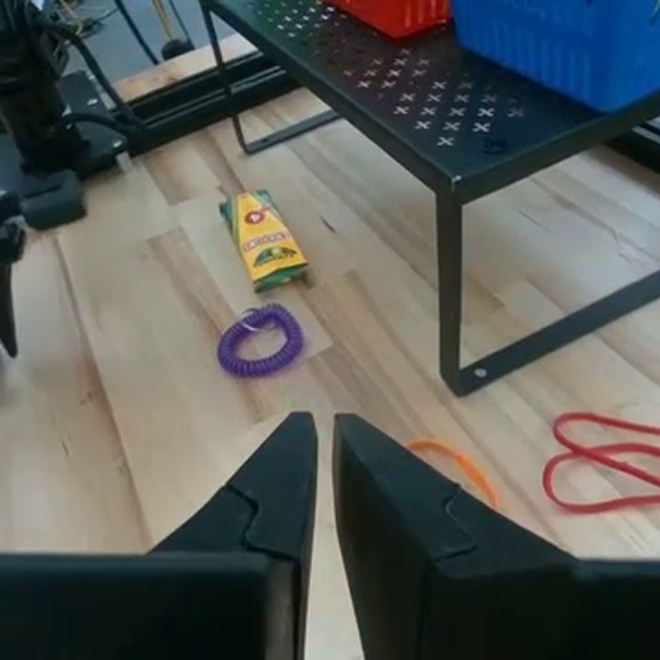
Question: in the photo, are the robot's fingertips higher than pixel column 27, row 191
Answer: nope

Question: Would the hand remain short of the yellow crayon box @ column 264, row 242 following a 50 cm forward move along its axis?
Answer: nope

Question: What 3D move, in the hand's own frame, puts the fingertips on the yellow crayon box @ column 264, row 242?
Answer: left by 1.8 cm / down by 2.8 cm / forward by 30.1 cm

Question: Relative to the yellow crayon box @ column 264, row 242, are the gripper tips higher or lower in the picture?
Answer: lower

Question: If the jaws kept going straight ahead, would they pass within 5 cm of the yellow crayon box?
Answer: yep

